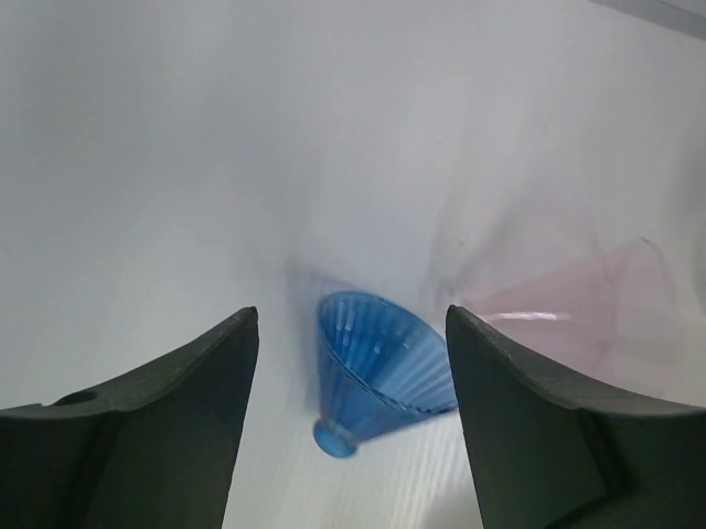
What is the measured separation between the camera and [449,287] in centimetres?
28.7

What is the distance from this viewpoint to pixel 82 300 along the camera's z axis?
0.263 meters

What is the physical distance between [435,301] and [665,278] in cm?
16.9

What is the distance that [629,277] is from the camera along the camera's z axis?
0.984 feet

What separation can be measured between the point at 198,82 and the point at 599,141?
0.879 ft

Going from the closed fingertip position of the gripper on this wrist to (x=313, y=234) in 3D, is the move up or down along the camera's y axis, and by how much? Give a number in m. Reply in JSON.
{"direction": "up", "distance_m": 0.039}

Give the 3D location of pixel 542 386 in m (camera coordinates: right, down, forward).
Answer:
(0.036, 0.023, 0.083)

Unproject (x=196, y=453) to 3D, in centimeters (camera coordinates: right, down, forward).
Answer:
(-3.5, 4.1, 9.4)

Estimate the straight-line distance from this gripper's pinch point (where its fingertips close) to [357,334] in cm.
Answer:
13.4

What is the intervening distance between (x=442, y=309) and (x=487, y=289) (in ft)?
0.109

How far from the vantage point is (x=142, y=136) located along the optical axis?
0.263 meters

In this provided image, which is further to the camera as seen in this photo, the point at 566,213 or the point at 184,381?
the point at 566,213

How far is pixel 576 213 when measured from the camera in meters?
0.294

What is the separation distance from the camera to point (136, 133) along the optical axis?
0.263 meters

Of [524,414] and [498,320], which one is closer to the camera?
[524,414]

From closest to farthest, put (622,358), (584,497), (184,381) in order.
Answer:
(584,497) → (184,381) → (622,358)

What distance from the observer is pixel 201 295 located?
0.887 feet

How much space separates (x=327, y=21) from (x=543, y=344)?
0.257 m

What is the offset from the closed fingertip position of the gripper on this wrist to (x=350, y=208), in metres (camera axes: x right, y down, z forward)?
(-0.002, -0.056, 0.128)

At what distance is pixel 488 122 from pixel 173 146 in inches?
7.97

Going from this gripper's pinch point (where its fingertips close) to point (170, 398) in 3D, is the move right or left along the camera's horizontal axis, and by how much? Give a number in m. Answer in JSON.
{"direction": "left", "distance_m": 0.033}

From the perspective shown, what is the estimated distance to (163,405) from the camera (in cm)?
7.8

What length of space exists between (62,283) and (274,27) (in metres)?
0.206

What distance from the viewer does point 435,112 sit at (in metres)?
0.281

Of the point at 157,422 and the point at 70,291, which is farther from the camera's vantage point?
the point at 70,291

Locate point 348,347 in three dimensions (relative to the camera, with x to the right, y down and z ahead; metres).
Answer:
(-0.006, 0.052, 0.280)

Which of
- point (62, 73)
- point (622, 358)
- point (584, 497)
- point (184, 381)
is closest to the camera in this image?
point (584, 497)
